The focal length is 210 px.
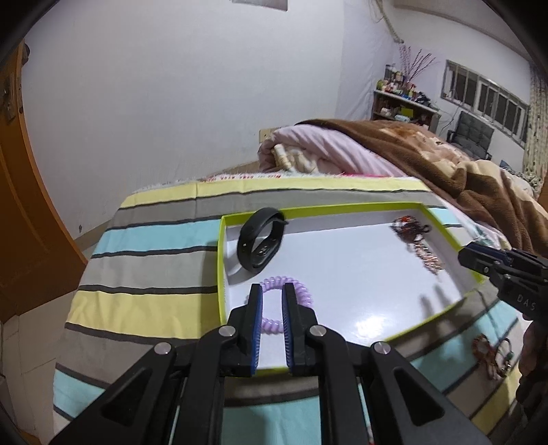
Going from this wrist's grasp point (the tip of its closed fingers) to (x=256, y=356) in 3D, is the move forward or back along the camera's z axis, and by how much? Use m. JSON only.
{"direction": "back", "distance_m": 0.062}

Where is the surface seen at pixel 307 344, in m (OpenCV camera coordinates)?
(0.014, 0.043, 0.073)

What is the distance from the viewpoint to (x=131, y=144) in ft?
2.685

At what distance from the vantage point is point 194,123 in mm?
971

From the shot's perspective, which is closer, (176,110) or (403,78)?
(176,110)

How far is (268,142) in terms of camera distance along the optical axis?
24.65 inches

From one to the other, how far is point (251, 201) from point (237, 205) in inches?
0.82

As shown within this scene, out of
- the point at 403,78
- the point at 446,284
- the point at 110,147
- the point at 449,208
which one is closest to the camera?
the point at 446,284

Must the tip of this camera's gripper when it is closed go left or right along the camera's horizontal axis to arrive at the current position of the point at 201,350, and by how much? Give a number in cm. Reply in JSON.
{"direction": "left", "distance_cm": 2.4}

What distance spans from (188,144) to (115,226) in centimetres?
95.0

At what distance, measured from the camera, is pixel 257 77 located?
100.1 centimetres

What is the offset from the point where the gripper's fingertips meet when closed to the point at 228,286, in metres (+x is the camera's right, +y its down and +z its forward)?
(-0.038, 0.011, 0.054)

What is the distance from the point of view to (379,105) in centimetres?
179.3

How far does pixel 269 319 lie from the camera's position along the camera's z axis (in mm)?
161

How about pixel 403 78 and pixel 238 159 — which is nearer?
pixel 238 159

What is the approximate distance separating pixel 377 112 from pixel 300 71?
1215mm

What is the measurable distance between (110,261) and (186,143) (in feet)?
3.321

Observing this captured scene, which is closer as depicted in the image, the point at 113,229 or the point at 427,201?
the point at 113,229

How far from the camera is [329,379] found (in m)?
0.050

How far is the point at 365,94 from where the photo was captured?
1655 mm

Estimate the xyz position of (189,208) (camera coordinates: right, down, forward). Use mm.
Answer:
(-111, -37, 273)

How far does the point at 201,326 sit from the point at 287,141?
56.2cm

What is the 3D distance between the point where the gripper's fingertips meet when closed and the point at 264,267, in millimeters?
72

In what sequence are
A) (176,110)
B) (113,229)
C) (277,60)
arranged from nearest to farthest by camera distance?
(113,229), (176,110), (277,60)

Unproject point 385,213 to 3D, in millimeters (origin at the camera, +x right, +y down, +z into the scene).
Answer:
(152, -29, 249)

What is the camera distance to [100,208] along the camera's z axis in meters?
0.868

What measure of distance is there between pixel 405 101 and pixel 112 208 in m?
2.693
